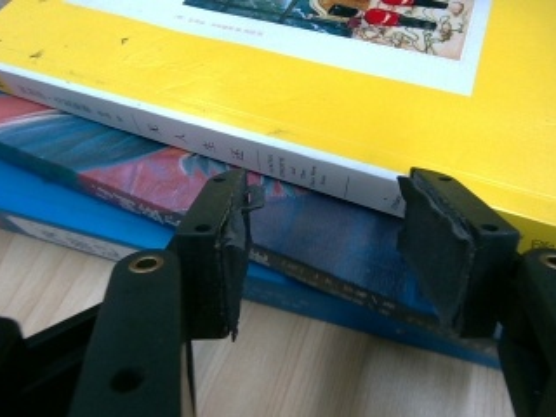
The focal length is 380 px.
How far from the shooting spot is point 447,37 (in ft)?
0.424

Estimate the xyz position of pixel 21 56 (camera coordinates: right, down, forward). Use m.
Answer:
(-0.093, -0.056, 0.143)

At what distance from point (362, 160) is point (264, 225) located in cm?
3.7

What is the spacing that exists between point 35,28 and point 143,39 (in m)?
0.042

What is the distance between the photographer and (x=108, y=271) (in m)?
0.164

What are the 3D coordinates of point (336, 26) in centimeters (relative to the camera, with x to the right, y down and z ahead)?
(2.1, -6.6, 13.7)

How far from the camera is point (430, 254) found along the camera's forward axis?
84 millimetres

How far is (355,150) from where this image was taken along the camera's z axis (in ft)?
0.323

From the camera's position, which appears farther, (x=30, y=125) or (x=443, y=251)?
(x=30, y=125)

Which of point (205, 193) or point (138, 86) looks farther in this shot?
point (138, 86)

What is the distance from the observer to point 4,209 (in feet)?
0.495

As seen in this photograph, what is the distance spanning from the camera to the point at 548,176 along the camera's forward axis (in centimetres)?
9.0

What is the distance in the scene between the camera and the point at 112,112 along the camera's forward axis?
132 mm

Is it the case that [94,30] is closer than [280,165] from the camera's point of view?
No

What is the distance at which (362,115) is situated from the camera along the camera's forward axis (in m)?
0.104

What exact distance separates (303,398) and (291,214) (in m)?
0.066

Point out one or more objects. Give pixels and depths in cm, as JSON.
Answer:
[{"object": "red-and-blue covered book", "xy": [150, 171], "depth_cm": 13.0}, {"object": "bright blue book", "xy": [30, 204], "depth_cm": 14.9}]

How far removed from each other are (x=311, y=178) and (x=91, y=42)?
9.9 centimetres
